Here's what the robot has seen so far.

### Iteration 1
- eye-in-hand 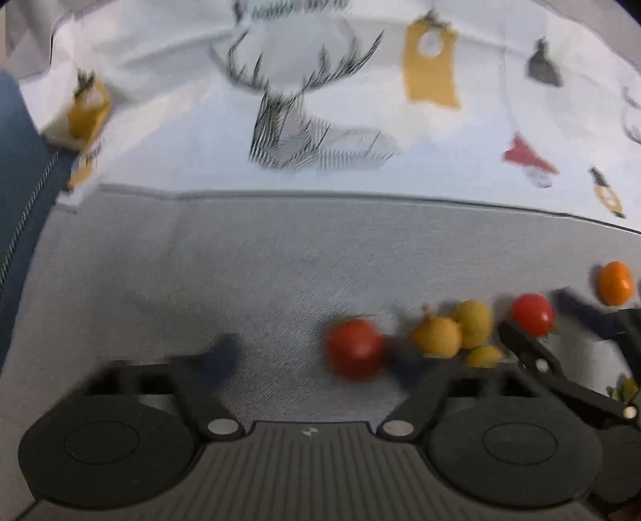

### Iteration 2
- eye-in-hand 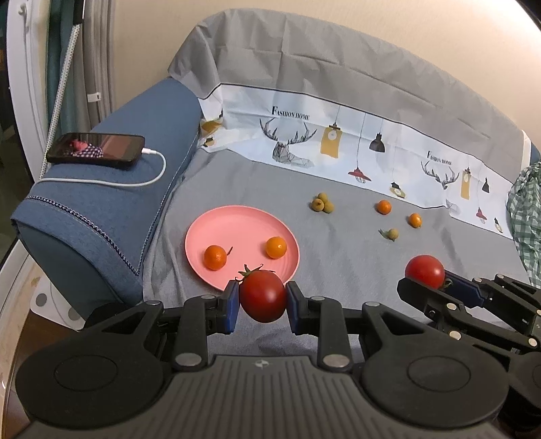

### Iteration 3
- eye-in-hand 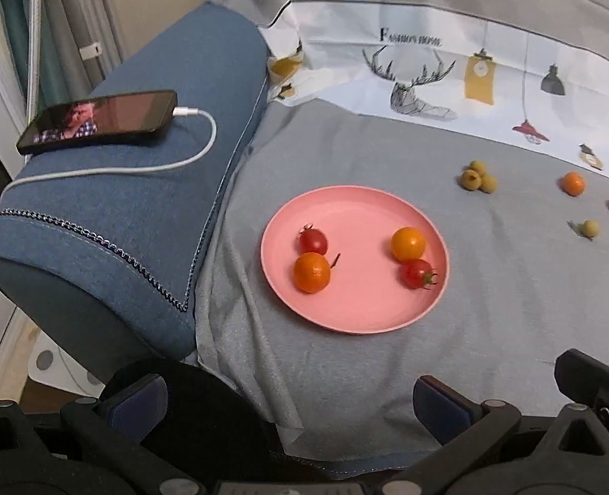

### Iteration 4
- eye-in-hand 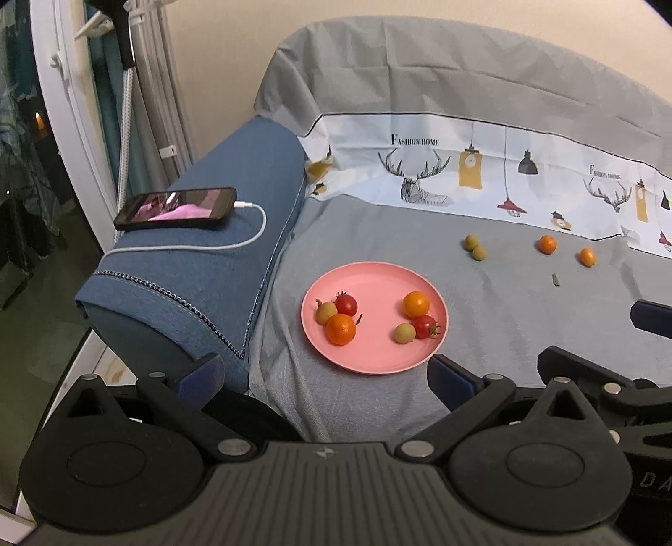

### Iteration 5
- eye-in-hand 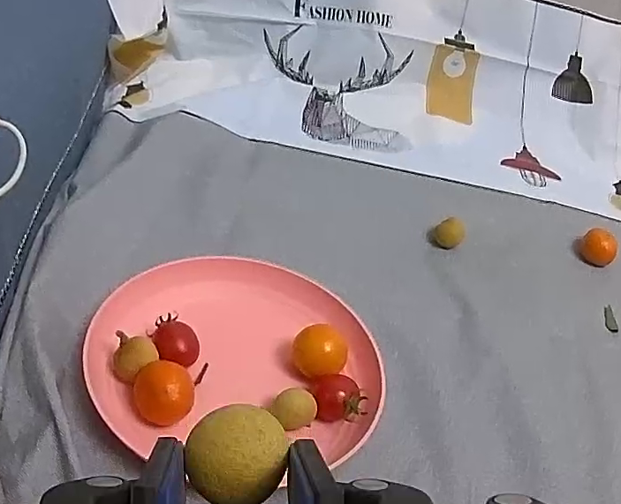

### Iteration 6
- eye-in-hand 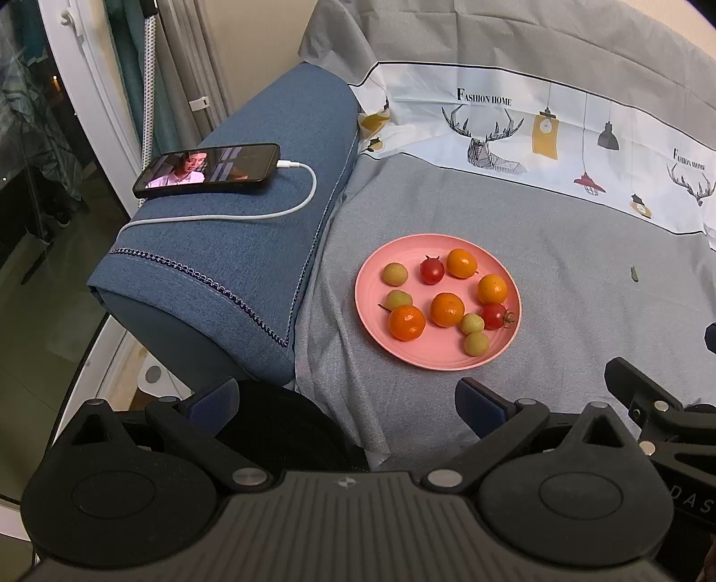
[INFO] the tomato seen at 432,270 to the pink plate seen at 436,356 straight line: 10.8 centimetres
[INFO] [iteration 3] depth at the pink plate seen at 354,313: 36.5 centimetres
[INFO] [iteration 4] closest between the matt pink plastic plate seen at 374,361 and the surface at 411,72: the matt pink plastic plate seen at 374,361
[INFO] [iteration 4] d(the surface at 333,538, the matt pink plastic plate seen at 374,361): 34.9 centimetres
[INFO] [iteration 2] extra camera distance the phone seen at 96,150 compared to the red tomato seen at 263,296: 17.0 centimetres
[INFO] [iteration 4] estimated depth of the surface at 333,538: 3.7 centimetres
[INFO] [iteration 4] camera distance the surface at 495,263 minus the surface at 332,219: -9.4 centimetres
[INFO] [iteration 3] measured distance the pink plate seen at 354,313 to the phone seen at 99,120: 31.1 centimetres
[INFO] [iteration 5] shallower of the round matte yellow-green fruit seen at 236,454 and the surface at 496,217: the round matte yellow-green fruit seen at 236,454
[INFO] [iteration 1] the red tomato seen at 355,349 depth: 14.3 centimetres
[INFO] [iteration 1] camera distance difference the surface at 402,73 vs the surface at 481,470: 21.3 centimetres
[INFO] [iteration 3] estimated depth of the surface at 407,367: 33.2 centimetres
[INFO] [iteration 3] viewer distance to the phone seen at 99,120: 30.7 centimetres
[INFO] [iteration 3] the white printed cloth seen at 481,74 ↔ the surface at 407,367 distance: 61.7 centimetres
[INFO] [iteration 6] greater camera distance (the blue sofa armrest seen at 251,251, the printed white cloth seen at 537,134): the printed white cloth
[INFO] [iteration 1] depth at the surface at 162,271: 18.0 centimetres
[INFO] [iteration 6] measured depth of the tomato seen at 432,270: 39.4 centimetres
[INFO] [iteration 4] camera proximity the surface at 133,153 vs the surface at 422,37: the surface at 422,37
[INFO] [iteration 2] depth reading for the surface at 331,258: 47.8 centimetres
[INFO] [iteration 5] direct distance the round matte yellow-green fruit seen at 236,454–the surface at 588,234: 59.0 centimetres
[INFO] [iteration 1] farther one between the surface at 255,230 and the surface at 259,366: the surface at 255,230
